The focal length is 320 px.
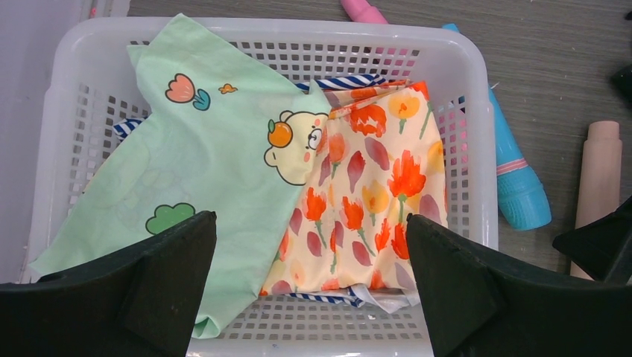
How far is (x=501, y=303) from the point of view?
7.4 centimetres

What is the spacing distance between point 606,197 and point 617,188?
1.7cm

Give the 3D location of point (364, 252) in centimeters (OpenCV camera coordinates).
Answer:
(4.4, 6.5, 29.1)

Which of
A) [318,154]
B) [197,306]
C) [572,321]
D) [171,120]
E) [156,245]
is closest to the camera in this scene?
[572,321]

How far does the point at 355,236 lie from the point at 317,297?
0.219 ft

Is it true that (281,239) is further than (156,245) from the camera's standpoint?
Yes

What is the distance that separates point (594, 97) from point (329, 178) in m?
0.329

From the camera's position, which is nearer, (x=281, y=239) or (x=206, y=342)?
(x=206, y=342)

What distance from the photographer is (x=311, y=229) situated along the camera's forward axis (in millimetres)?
308

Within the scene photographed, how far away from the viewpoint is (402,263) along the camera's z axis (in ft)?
0.941

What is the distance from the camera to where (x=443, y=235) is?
109 mm

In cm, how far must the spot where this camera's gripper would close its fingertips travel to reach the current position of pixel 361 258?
15.7

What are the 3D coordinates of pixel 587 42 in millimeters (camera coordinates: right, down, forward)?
(320, -163, 375)

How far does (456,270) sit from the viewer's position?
0.096 m

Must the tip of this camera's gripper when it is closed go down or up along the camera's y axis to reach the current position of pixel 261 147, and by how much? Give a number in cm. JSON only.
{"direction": "up", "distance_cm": 4.8}

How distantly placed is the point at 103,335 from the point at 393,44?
0.272 meters

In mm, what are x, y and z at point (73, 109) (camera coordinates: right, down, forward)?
(-194, -57, 255)

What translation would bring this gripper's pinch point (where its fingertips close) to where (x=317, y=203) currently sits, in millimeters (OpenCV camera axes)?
(4, 4, 164)

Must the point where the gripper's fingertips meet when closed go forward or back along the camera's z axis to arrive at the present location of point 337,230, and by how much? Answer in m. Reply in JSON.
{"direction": "forward", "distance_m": 0.152}

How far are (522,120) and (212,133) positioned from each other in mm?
340

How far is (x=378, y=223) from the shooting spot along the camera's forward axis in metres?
0.286

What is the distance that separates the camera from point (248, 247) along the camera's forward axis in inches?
11.36

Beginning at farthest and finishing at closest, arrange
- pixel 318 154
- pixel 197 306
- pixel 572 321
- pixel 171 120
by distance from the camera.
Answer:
pixel 318 154 → pixel 171 120 → pixel 197 306 → pixel 572 321

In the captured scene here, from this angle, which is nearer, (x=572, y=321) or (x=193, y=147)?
(x=572, y=321)

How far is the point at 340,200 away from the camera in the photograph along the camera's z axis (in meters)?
0.308

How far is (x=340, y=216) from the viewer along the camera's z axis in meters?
0.305

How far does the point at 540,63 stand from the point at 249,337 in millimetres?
426
